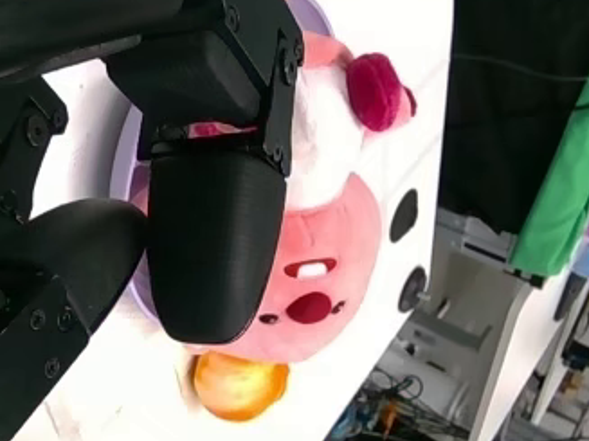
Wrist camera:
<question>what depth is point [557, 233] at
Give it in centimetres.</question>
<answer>108.3</answer>
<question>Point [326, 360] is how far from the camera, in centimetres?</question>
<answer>70.8</answer>
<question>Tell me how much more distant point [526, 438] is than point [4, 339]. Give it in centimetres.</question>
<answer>281.8</answer>
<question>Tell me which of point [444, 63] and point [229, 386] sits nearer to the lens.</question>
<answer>point [229, 386]</answer>
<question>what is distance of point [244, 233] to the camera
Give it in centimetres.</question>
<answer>12.7</answer>
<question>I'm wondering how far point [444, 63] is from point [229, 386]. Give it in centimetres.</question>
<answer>37.8</answer>
